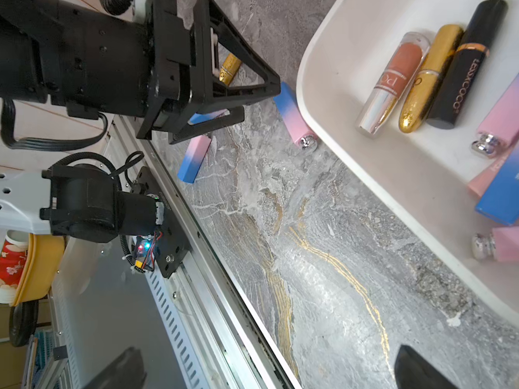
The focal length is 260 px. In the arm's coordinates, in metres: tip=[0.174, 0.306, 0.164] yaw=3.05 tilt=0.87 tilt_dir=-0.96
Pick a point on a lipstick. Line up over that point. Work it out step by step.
Lipstick: pixel (473, 51)
Spot straight below the gripper: (386, 307)
Gap right in the image ≈ 0.072 m
Gap up in the image ≈ 0.168 m
Image right, in the arm's axes = (cos(yaw), sin(yaw)) = (cos(3.05), sin(3.05)) = (-0.996, 0.091)
Image up, in the arm's axes = (-sin(yaw), cos(yaw)) = (-0.091, -0.996)
Move = gap right × image right + gap up × image up = 0.072 × (-0.996, 0.091) + 0.168 × (-0.091, -0.996) = (-0.087, -0.161) m
Goal = tip + move = (0.174, 0.306) + (-0.087, -0.161) = (0.087, 0.145) m
Distance to move = √((-0.087)² + (-0.161)²) = 0.183 m
Lined up before the move (within 0.02 m)? 0.183 ≥ 0.02, so no
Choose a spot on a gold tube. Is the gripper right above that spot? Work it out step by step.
Gold tube: pixel (229, 67)
Spot straight below the gripper: (386, 307)
Gap right in the image ≈ -0.175 m
Gap up in the image ≈ 0.269 m
Image right, in the arm's axes = (cos(yaw), sin(yaw)) = (cos(3.05), sin(3.05)) = (-0.996, 0.091)
Image up, in the arm's axes = (-sin(yaw), cos(yaw)) = (-0.091, -0.996)
Move = gap right × image right + gap up × image up = -0.175 × (-0.996, 0.091) + 0.269 × (-0.091, -0.996) = (0.150, -0.284) m
Goal = tip + move = (0.174, 0.306) + (0.150, -0.284) = (0.324, 0.022) m
Distance to move = √(0.150² + (-0.284)²) = 0.321 m
Lined up (within 0.02 m)? 0.321 ≥ 0.02, so no
